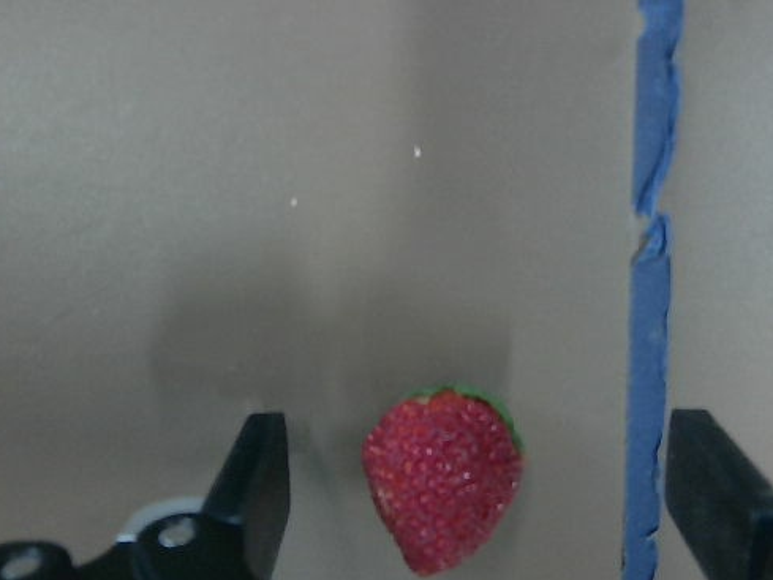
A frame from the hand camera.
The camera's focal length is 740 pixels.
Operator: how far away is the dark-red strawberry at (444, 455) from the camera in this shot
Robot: Approximately 5.6 inches.
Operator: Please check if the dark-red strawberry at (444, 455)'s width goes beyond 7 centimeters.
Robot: no
